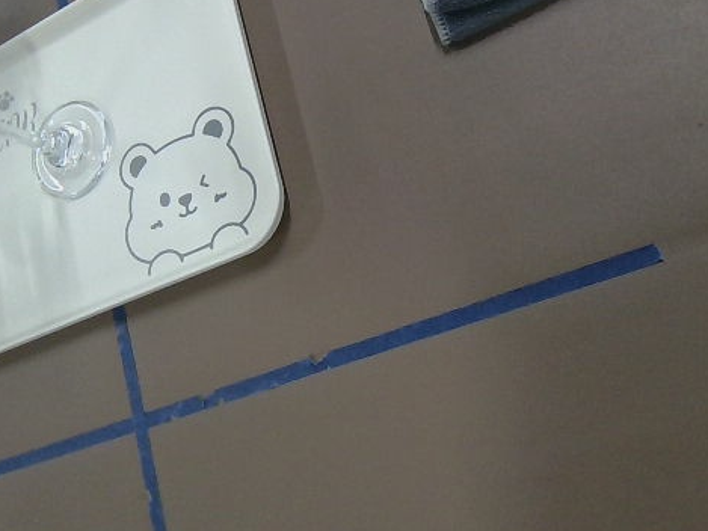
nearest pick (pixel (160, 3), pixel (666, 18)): Pixel (666, 18).
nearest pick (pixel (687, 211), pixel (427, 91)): Pixel (687, 211).
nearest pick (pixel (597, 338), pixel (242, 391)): Pixel (597, 338).
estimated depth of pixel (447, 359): 370mm.
